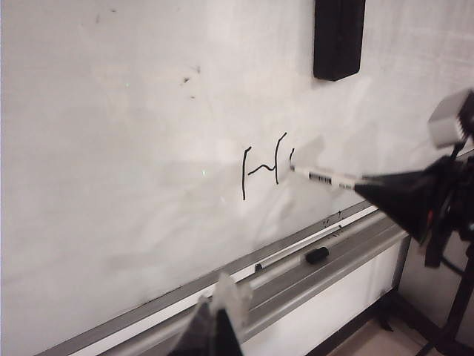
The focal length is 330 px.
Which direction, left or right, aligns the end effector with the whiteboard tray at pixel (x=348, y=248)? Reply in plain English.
Confirmed: right.
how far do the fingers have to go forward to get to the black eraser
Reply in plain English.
22.4 cm along the approach axis.
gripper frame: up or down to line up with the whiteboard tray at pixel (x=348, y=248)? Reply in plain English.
You'd move down.
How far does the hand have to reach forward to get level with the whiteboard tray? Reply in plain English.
25.6 cm forward.
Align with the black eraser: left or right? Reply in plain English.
Right for the black eraser.
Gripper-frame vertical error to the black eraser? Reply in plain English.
You need 14.8 cm up.
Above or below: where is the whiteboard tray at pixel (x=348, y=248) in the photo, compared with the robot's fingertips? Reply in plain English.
The whiteboard tray at pixel (x=348, y=248) appears above the robot's fingertips in the photo.
